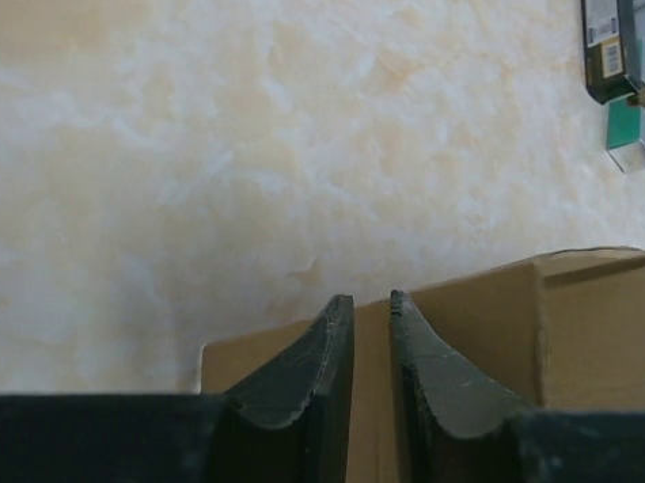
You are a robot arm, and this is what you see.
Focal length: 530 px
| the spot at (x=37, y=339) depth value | 21.7 cm |
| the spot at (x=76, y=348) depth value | 22.4 cm |
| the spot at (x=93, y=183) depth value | 24.2 cm |
